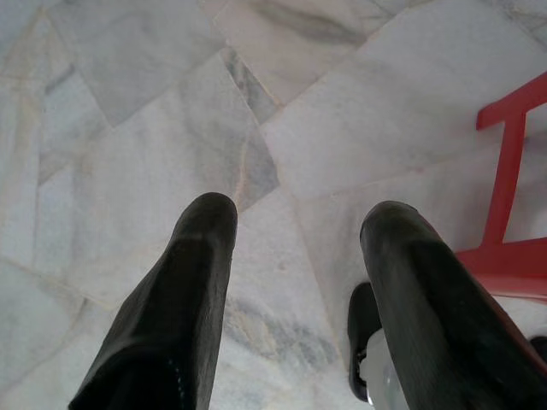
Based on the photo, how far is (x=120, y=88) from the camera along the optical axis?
0.810 metres

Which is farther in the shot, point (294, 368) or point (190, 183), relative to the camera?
point (190, 183)

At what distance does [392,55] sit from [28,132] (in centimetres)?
86.8

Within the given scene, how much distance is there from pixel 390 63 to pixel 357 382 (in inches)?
23.35

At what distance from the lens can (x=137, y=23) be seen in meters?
0.829

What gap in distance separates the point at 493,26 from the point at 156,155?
732 mm

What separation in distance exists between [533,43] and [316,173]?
0.481 m

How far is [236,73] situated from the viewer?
745 mm

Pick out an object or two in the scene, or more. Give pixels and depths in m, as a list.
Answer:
- marble floor [154,129]: 0.768 m

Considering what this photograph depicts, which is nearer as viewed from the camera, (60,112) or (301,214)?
(301,214)

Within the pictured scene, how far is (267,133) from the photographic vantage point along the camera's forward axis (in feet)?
2.334

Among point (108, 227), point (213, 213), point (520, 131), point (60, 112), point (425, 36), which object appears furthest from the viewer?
point (60, 112)

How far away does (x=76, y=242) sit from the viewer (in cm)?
76.7

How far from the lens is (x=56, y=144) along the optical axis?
822mm

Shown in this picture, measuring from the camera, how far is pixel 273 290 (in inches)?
26.16

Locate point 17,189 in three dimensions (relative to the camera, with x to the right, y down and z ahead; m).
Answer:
(-0.624, -0.040, 0.822)

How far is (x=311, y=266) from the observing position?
658 millimetres

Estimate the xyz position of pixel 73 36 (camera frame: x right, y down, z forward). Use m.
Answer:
(-0.511, -0.426, 0.859)
